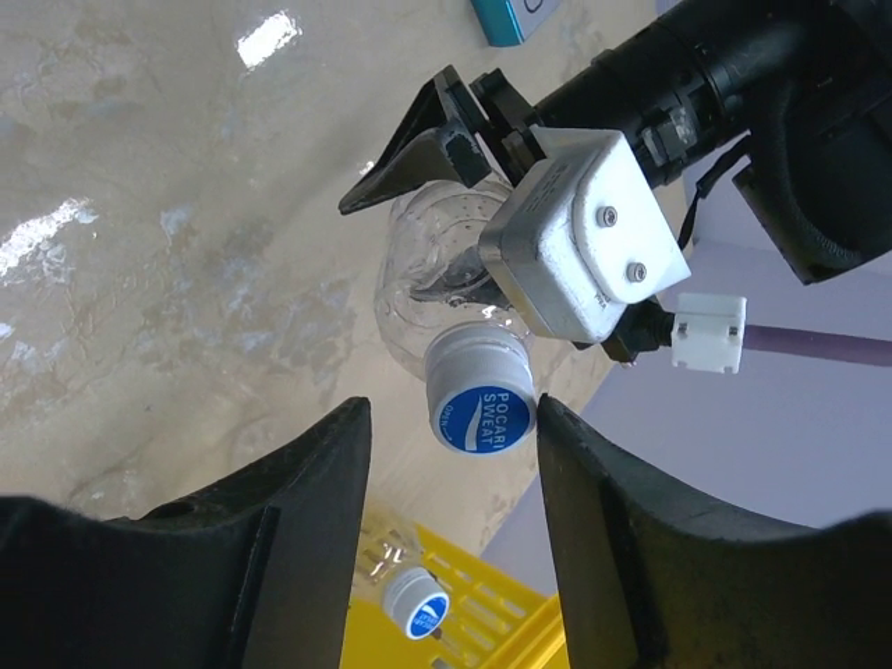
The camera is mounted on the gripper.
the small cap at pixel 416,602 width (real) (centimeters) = 4
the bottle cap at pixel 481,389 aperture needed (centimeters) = 3
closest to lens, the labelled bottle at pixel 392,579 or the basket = labelled bottle
